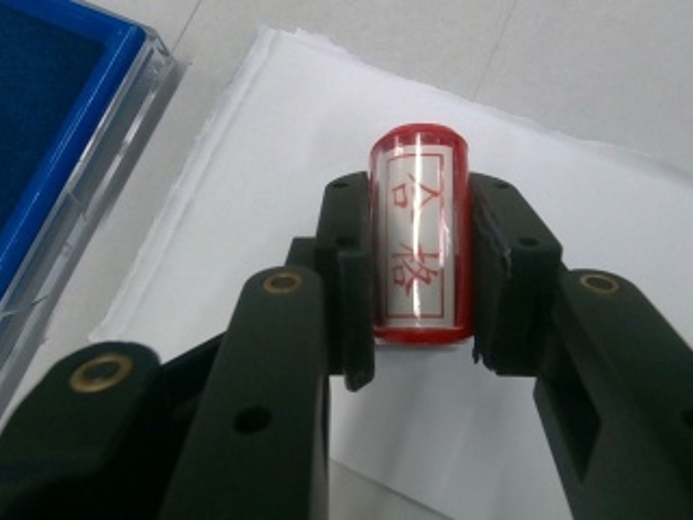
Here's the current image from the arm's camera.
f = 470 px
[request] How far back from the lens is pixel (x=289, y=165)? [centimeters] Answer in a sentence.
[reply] Along the camera's viewing axis, pixel (x=289, y=165) is 13.8 centimetres out.
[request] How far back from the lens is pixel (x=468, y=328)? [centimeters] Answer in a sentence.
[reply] Along the camera's viewing axis, pixel (x=468, y=328) is 9.5 centimetres out.
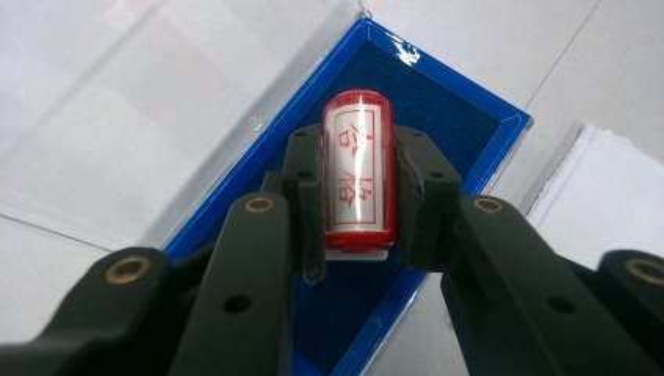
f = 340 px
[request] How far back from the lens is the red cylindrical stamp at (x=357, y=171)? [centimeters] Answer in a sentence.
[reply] Along the camera's viewing axis, the red cylindrical stamp at (x=357, y=171) is 9.5 centimetres out.
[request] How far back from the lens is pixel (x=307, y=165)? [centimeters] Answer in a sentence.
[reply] Along the camera's viewing axis, pixel (x=307, y=165) is 8.9 centimetres out.
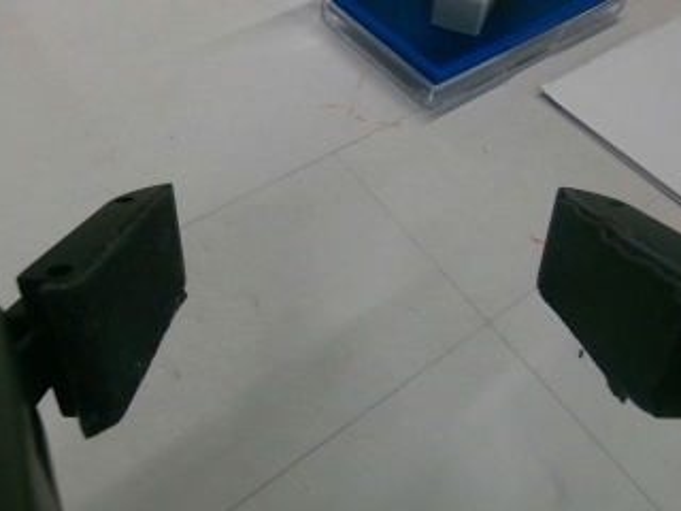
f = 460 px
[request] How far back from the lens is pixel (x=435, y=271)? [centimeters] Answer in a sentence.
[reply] Along the camera's viewing axis, pixel (x=435, y=271) is 16.7 centimetres out.
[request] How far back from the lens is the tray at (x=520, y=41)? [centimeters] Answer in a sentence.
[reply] Along the camera's viewing axis, the tray at (x=520, y=41) is 21.3 centimetres out.
